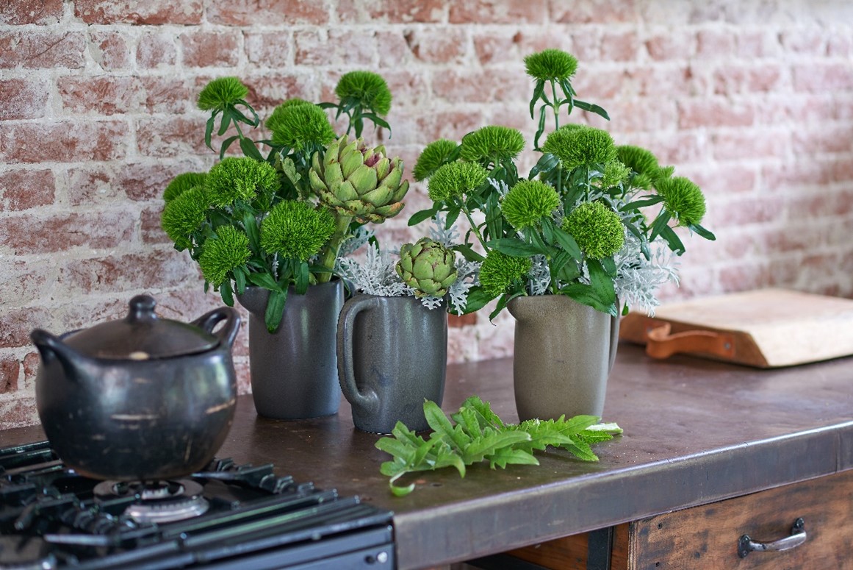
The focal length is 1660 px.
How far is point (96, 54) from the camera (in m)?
2.340
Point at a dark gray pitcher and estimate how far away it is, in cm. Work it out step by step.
Location: (391, 361)
Endpoints: (389, 298), (389, 432)
Size in pixels = 432 - 298 = 134 px
Physical size ≈ 17.8 cm
Depth = focal length × physical size / size in pixels = 1660 × 17.8 / 134 = 220.5 cm
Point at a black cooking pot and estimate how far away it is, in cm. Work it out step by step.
Location: (139, 393)
Endpoints: (38, 415), (233, 372)
Size in pixels = √((233 - 38)² + (415 - 372)²) = 200 px
Physical size ≈ 22.2 cm
Depth = focal length × physical size / size in pixels = 1660 × 22.2 / 200 = 184.3 cm
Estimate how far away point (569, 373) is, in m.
2.203
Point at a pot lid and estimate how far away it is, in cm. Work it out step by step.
Location: (141, 336)
Endpoints: (62, 340), (216, 336)
Size in pixels = √((216 - 62)² + (340 - 336)²) = 154 px
Physical size ≈ 17.3 cm
Depth = focal length × physical size / size in pixels = 1660 × 17.3 / 154 = 186.5 cm
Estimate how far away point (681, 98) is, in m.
3.022
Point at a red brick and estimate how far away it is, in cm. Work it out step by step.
Location: (126, 272)
Endpoints: (59, 279), (196, 264)
Size in pixels = √((196 - 59)² + (279 - 264)²) = 138 px
Physical size ≈ 19.8 cm
Depth = focal length × physical size / size in pixels = 1660 × 19.8 / 138 = 238.2 cm
